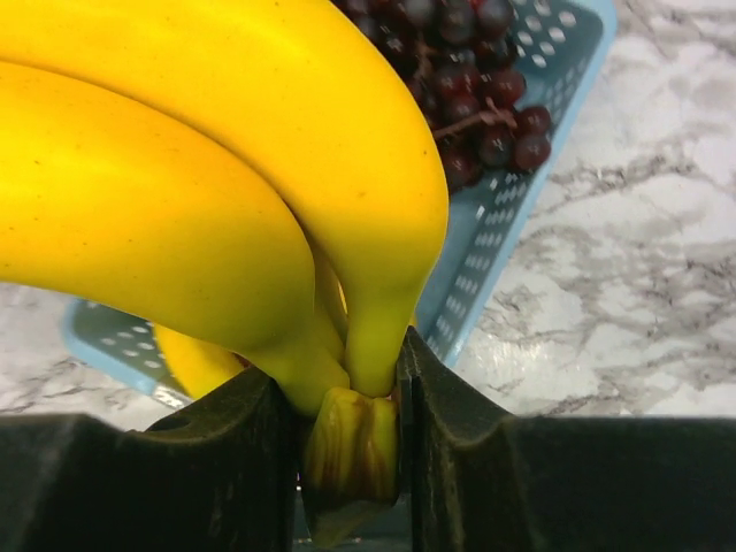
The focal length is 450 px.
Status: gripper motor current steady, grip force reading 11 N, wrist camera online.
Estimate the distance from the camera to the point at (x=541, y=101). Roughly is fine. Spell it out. twenty-nine centimetres
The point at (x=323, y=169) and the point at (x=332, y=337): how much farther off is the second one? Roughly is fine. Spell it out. three centimetres
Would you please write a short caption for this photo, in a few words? Gripper holding bananas above a fruit basket
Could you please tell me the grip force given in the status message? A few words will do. 11 N
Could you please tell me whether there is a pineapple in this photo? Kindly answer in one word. No
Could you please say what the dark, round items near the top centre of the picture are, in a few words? A bunch of dark red grapes
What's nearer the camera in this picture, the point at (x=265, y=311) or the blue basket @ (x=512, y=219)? the point at (x=265, y=311)
